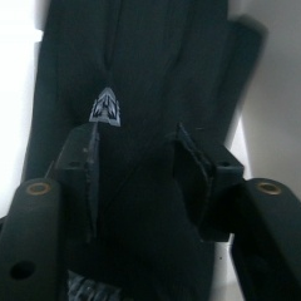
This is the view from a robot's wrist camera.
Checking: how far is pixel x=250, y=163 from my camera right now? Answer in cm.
It's about 17.5 centimetres away.
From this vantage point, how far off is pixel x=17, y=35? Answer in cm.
Looks like 13.6 centimetres.
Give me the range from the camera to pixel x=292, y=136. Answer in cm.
The camera is 18.0 centimetres from pixel x=292, y=136.
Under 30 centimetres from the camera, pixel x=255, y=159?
Yes
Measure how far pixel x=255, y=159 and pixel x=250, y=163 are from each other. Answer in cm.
That's roughly 0.4 centimetres.
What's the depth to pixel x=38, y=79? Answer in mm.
Close to 133 millimetres.
